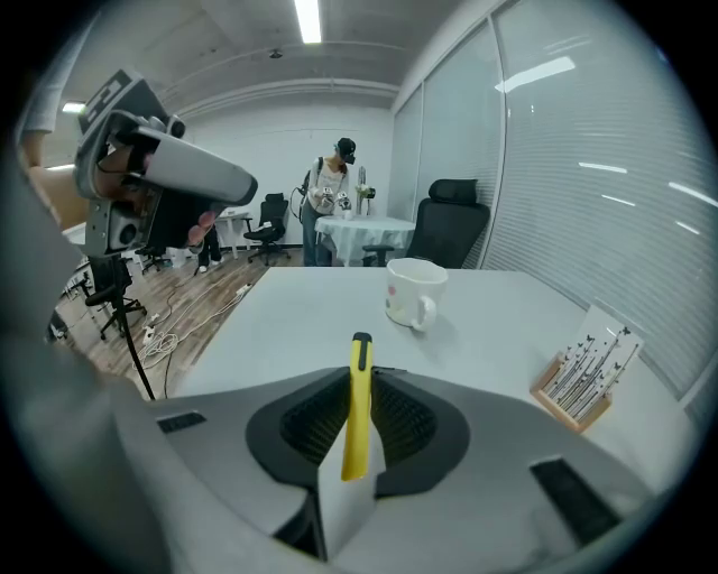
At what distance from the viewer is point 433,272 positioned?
0.945 feet

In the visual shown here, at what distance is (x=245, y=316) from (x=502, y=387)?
415mm

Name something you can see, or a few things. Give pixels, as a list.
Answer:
- knife [359, 408]

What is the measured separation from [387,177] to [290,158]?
68.02 inches

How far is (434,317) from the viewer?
0.210 metres

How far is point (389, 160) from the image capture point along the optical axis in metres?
2.493

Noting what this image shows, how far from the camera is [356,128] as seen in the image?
2.248m

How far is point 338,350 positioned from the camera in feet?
0.741

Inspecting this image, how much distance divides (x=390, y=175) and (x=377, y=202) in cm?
51.5

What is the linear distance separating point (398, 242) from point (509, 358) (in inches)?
45.37

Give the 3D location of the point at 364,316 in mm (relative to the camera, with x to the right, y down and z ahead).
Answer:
(9, 59, 296)

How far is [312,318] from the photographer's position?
0.923 ft

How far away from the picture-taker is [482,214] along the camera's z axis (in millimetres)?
787

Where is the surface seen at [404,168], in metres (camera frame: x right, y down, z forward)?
(0.592, -1.503, 1.925)

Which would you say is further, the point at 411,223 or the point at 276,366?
the point at 411,223

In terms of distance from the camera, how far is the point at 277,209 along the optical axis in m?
2.621

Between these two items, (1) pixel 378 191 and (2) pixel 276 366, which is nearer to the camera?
(2) pixel 276 366

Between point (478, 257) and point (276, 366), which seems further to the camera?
point (478, 257)
